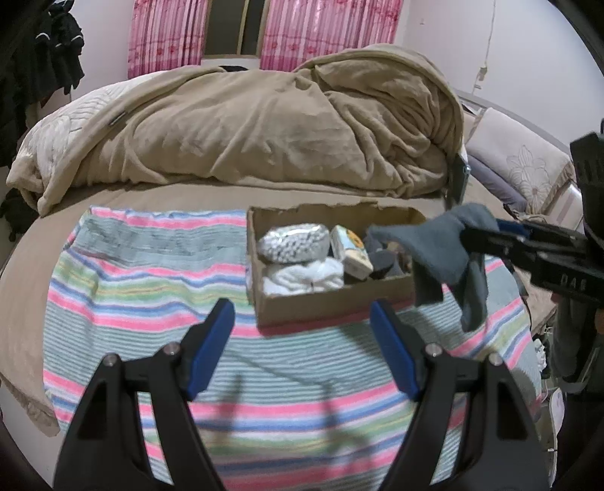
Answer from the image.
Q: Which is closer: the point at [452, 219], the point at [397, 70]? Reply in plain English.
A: The closer one is the point at [452, 219].
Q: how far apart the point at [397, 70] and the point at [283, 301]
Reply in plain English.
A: My estimate is 55.2 centimeters.
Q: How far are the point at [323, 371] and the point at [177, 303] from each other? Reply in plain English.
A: About 16.4 centimeters, straight-line.
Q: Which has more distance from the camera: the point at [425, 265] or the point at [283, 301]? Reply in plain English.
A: The more distant is the point at [283, 301].
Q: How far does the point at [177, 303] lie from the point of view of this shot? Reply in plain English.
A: It's 21.5 centimeters away.
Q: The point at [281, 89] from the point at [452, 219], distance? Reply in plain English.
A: Around 59.3 centimeters.
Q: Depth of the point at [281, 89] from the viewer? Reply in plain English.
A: 54.0 centimeters from the camera.
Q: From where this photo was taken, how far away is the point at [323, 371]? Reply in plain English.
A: Approximately 19.7 centimeters.
